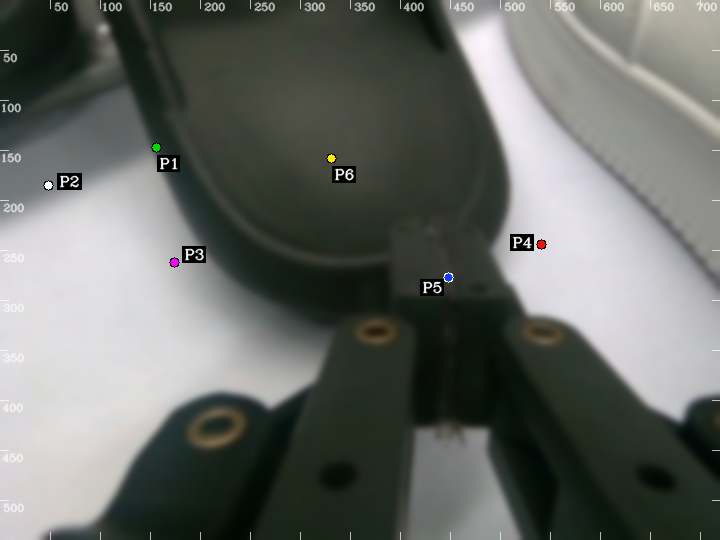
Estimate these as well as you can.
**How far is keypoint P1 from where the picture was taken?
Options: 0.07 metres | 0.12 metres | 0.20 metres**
0.12 metres

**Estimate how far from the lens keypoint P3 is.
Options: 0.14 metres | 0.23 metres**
0.14 metres

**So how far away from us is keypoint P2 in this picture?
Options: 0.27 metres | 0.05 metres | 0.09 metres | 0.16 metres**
0.16 metres

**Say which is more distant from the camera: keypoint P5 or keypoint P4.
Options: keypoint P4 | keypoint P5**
keypoint P4

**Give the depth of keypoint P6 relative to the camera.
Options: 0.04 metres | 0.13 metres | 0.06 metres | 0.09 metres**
0.13 metres

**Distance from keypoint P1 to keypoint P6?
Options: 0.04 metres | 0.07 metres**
0.04 metres

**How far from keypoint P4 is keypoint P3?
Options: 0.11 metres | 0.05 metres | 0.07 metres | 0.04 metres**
0.11 metres

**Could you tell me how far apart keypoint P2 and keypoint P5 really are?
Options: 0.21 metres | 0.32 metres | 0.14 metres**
0.14 metres

